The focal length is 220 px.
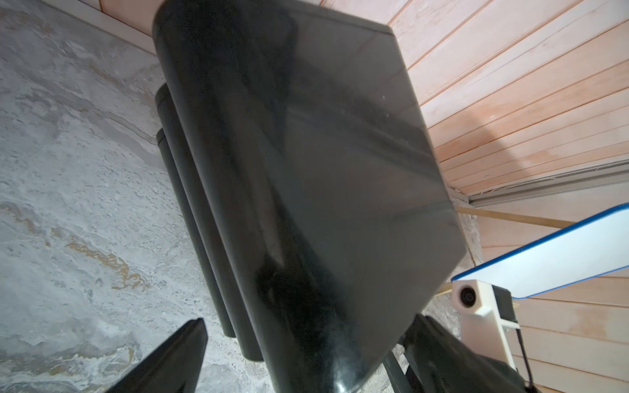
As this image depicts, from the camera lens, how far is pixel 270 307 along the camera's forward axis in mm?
101

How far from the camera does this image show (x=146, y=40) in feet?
0.845

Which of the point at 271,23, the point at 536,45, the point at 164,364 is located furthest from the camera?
the point at 536,45

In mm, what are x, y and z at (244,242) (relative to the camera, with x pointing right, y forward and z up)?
(-30, 103, -18)

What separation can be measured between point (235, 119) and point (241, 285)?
0.076m

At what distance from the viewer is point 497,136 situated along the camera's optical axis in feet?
1.402

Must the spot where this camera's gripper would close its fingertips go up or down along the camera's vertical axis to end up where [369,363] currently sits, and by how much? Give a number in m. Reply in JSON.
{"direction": "down", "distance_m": 0.024}

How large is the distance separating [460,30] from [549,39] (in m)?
0.110

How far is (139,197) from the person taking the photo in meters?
0.219

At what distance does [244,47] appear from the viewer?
11.1 centimetres

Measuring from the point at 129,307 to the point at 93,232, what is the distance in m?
0.070

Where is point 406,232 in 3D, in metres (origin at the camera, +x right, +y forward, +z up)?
(0.065, 0.147, -0.020)

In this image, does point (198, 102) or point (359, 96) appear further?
point (359, 96)

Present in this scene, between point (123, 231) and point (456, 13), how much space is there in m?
0.404

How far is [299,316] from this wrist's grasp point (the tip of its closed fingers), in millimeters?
6

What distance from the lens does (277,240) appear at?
0.101 metres

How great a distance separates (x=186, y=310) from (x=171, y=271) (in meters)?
0.040

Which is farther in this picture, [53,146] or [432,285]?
[53,146]

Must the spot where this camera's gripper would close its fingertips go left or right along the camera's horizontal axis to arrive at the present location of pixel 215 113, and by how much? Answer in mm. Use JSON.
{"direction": "left", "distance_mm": 45}

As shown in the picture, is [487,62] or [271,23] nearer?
[271,23]

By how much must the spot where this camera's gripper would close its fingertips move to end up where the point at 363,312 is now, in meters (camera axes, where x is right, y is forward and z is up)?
(0.028, 0.017, -0.003)

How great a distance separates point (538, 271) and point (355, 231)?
0.419 metres

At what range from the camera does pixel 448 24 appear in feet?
0.826

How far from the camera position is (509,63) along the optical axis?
29.3cm

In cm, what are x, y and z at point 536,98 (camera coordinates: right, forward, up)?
(35.6, 34.3, 15.0)

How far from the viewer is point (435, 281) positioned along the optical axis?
0.152m

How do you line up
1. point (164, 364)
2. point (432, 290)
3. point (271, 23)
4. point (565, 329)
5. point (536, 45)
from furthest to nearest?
point (565, 329), point (536, 45), point (432, 290), point (271, 23), point (164, 364)
